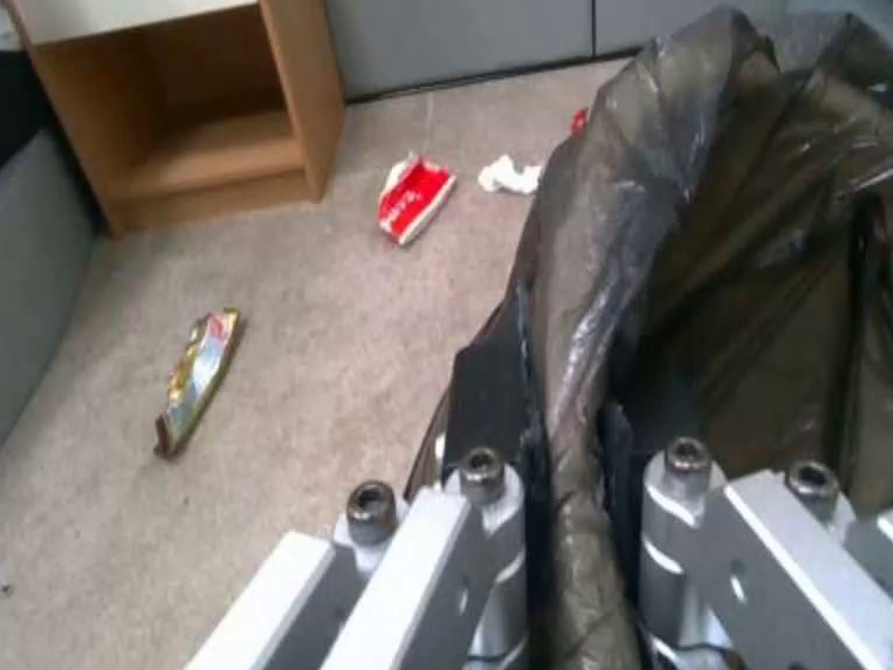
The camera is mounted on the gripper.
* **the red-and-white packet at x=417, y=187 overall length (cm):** 14.4
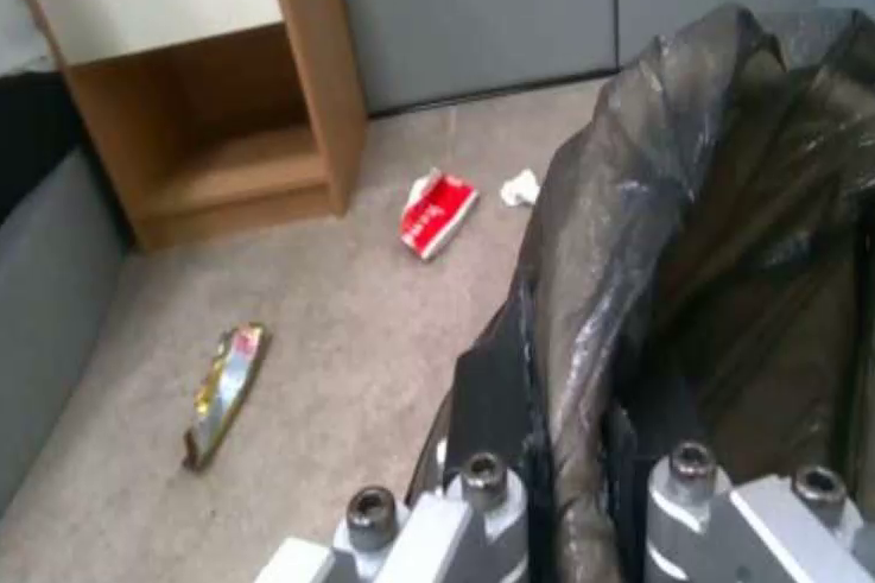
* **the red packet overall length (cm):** 14.6
